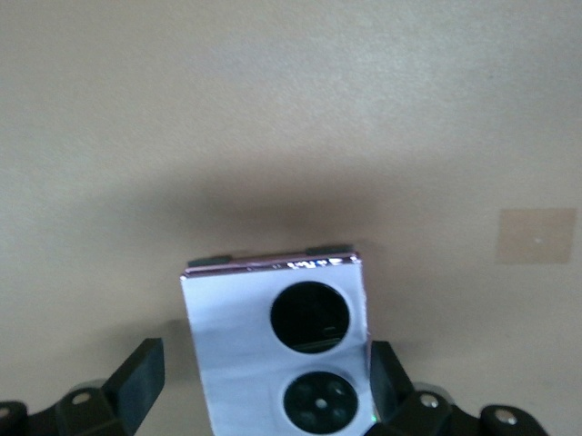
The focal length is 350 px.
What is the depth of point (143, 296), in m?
0.17
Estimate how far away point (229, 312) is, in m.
0.14
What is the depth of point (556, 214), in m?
0.14
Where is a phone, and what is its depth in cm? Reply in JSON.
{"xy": [279, 322], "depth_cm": 14.3}
